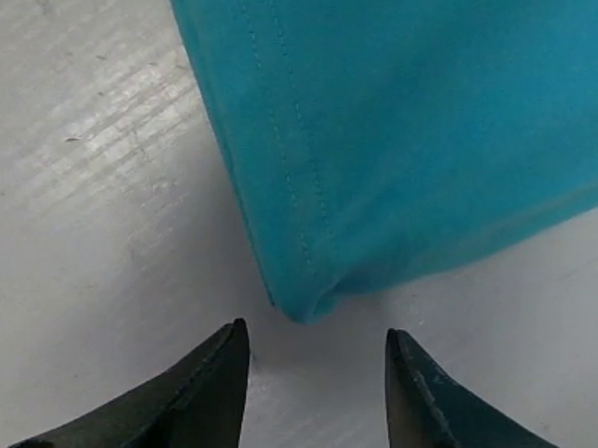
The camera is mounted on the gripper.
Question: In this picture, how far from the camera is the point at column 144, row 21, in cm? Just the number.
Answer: 14.4

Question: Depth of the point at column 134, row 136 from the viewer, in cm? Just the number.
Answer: 15.0

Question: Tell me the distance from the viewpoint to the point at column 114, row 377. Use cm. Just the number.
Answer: 16.3

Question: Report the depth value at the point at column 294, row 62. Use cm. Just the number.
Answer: 14.5

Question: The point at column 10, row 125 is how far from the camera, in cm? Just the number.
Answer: 14.8

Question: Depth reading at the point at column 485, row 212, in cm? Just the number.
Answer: 15.5

